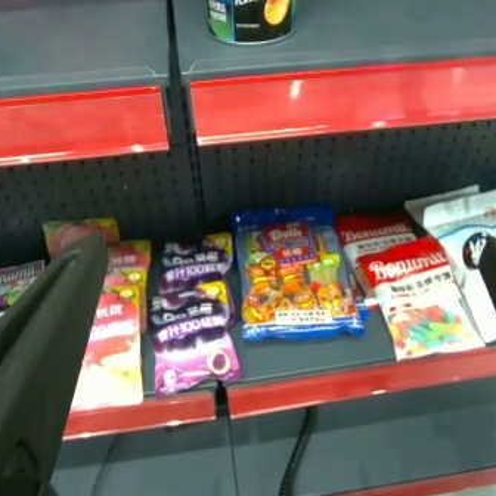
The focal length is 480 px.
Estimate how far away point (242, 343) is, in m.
0.648
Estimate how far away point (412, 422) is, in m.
1.008
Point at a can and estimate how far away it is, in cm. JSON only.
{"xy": [250, 24], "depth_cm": 32.2}
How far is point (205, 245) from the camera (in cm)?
74.9
